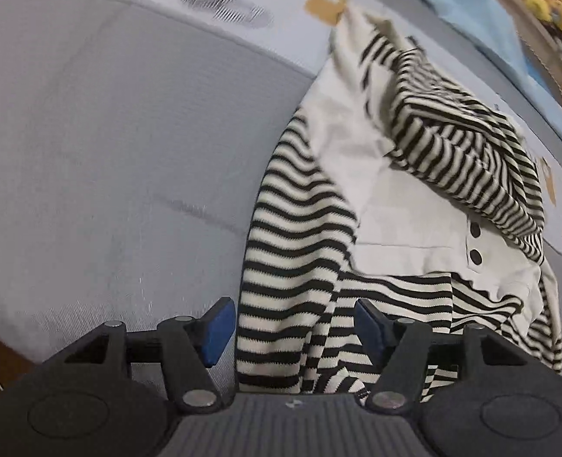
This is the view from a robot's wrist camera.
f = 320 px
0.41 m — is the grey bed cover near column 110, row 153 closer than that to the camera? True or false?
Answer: true
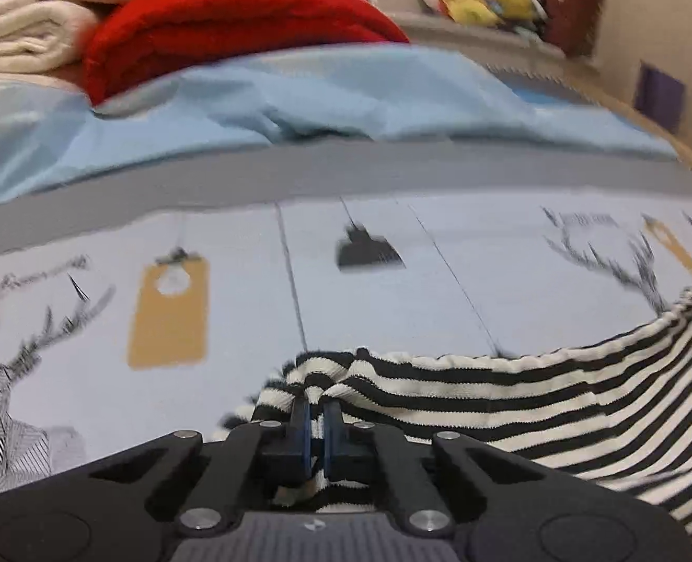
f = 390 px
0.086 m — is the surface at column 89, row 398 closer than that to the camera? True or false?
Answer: false
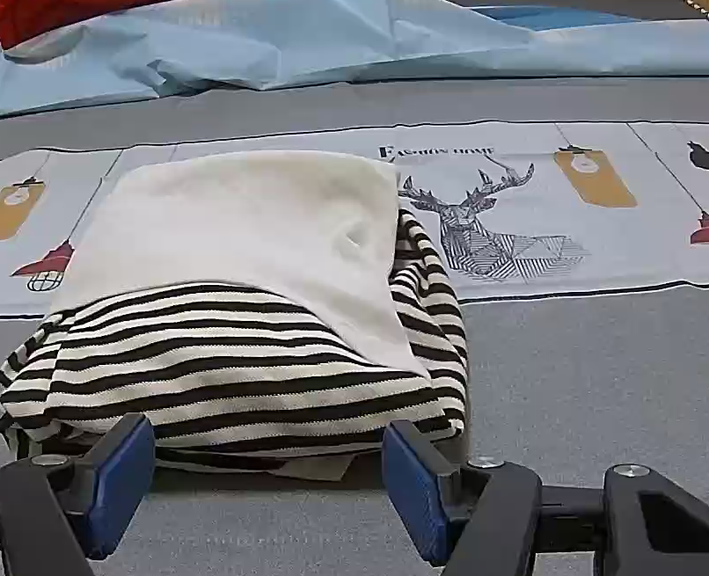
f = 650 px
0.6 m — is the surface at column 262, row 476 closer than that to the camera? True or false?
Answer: true
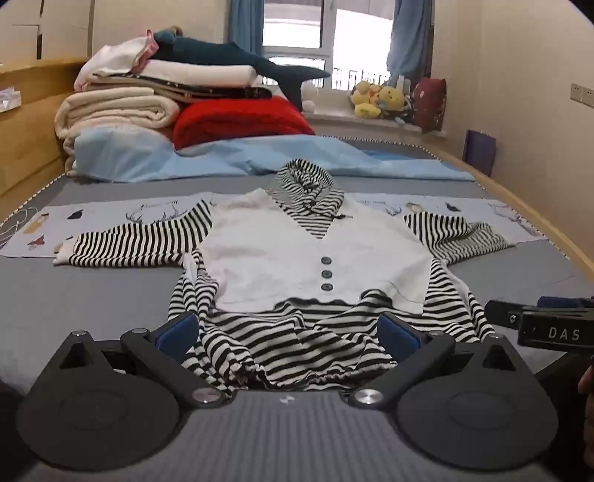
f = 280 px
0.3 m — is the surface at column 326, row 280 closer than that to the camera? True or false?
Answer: false
